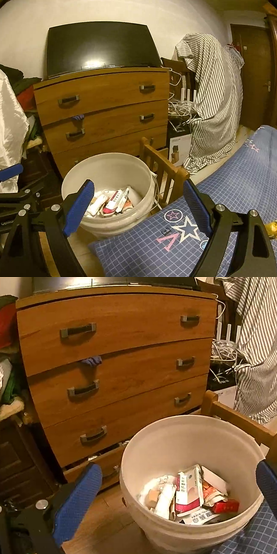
Let me know the depth of the point at (149, 497). [cm] -> Approx. 34.3 cm.
How far off is the point at (121, 412) from whoever took this picture? [cm] -> Approx. 66.9 cm.
The point at (149, 497) to the point at (225, 519), how far? [cm] -> Approx. 16.2 cm.
